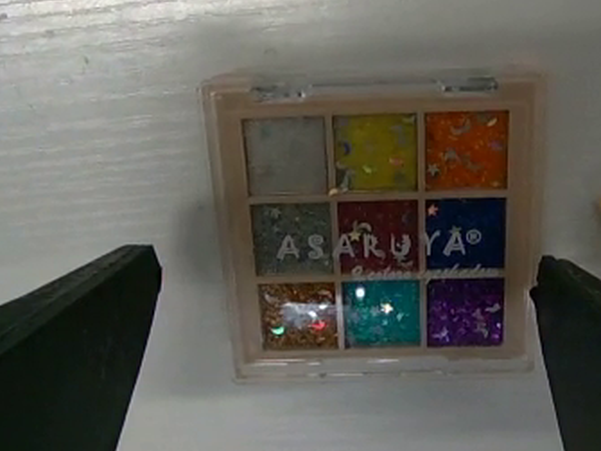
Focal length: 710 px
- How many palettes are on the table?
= Just one
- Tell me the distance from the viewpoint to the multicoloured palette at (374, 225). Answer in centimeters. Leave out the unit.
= 15.5
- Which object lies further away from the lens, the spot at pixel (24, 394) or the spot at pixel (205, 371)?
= spot at pixel (205, 371)
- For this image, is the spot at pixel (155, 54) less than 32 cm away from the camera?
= yes
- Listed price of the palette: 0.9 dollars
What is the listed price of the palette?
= The listed price of the palette is 0.9 dollars.
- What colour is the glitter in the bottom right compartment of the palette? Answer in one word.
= Purple
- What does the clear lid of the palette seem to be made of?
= Transparent plastic
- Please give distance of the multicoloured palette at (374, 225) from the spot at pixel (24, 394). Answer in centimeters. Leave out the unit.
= 8.0
